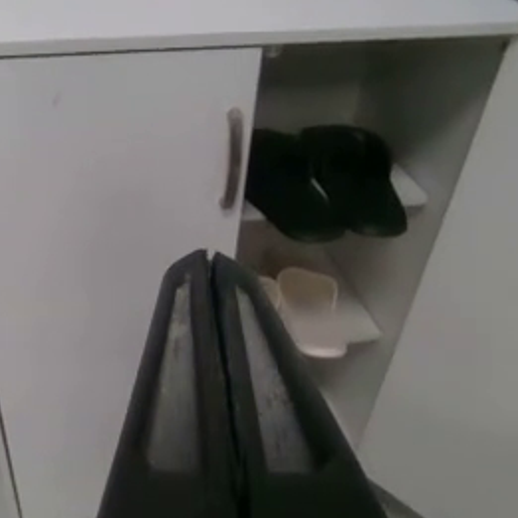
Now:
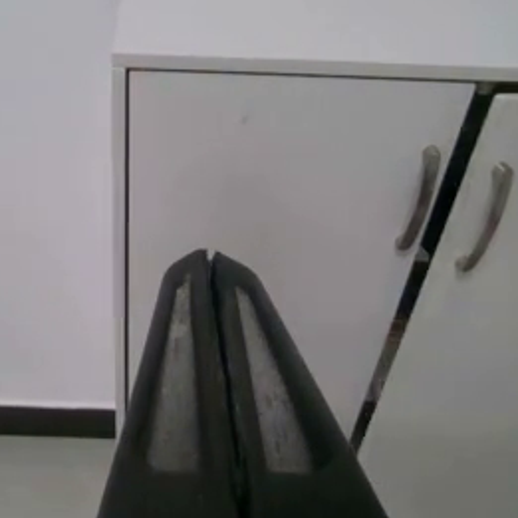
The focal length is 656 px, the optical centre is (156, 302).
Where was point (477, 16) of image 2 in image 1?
out of view
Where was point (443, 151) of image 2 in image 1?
[245, 112]
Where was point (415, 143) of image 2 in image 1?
[217, 108]
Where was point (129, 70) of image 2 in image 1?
out of view
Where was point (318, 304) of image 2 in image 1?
[160, 272]
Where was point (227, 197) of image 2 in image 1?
[52, 178]
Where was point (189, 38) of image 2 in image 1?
out of view
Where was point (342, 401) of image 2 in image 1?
hidden
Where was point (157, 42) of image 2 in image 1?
out of view
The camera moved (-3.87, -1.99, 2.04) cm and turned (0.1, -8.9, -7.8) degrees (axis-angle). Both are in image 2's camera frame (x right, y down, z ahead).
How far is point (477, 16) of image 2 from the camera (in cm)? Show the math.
Same point in image 1: out of view, so can't triangulate
Estimated depth ≈ 48.6 cm
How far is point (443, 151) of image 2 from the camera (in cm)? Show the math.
Same point in image 1: (245, 112)
Lens distortion: small
Corrected for the turn = (245, 112) rotated by (-0.1, 8.9, 7.8) degrees = (378, 128)
Shift in x = 378 − 443 = -65 px
Pixels from centre = 378 − 156 = 222 px
Depth = (focal length × move right − pixels from centre × move ahead) / shift = (656 × (-3.87) − 222 × 2.04) / (-65) = (-2538.72 − 452.88) / (-65) = -2991.6 / (-65) = 46.0 cm
